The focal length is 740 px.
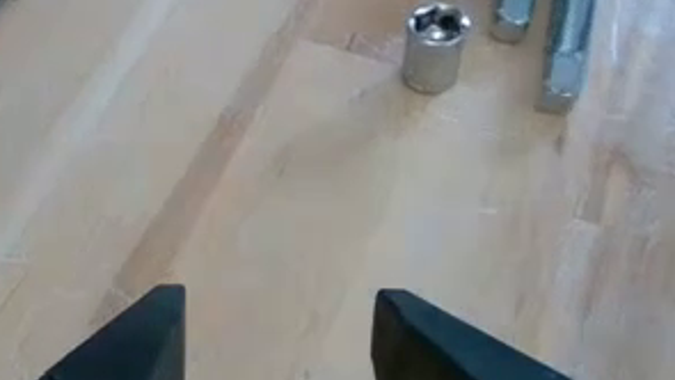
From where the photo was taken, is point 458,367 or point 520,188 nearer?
point 458,367

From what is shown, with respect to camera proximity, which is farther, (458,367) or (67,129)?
(67,129)

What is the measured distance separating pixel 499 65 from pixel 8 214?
0.148 m

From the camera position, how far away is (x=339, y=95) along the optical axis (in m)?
0.222

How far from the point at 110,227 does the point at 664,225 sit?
0.465 feet

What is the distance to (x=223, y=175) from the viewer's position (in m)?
0.206

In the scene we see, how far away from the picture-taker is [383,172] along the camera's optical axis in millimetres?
208

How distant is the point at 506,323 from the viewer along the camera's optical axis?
18.7 centimetres

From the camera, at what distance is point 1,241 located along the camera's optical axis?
0.628ft

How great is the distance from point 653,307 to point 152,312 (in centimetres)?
13.8

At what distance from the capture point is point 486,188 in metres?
0.206

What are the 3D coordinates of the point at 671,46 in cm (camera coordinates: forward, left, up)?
(23.3, -9.3, 4.1)

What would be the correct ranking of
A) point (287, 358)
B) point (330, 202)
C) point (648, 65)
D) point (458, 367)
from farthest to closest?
point (648, 65) → point (330, 202) → point (287, 358) → point (458, 367)

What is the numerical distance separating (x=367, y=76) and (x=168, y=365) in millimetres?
150

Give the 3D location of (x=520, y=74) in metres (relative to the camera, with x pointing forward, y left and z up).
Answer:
(0.227, -0.051, 0.033)

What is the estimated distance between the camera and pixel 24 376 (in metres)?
0.173

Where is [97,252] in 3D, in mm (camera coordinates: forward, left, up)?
(191, 64, -17)

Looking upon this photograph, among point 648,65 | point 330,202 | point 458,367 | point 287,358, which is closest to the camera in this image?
point 458,367

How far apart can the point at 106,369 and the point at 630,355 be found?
0.470ft

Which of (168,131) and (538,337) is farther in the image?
(168,131)

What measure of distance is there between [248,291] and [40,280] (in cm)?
5.6

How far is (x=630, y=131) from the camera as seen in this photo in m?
0.218

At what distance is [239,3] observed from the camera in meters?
0.240
